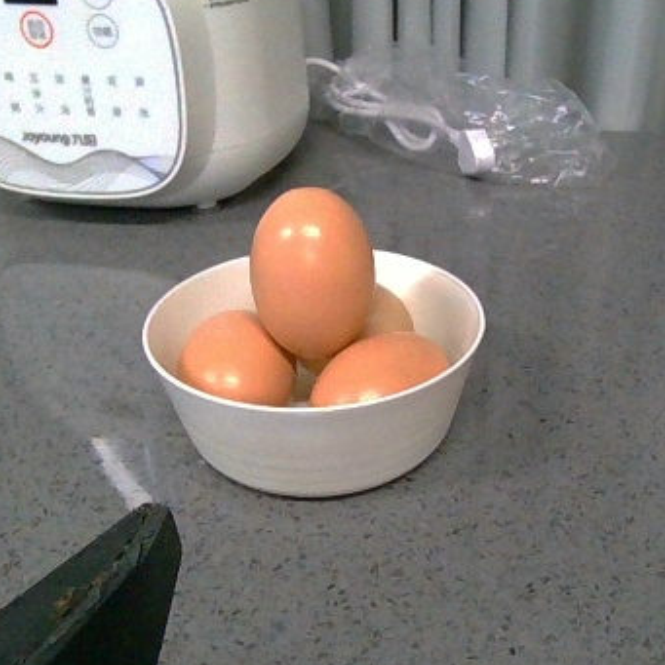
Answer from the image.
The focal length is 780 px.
[request] Which direction, left or right, aligns the end effector with the egg at pixel <312, 272>?
[reply] Hmm, left.
[request] Suppose you drive the end effector forward by 30 centimetres. Would you still come up short of the egg at pixel <312, 272>?
[reply] no
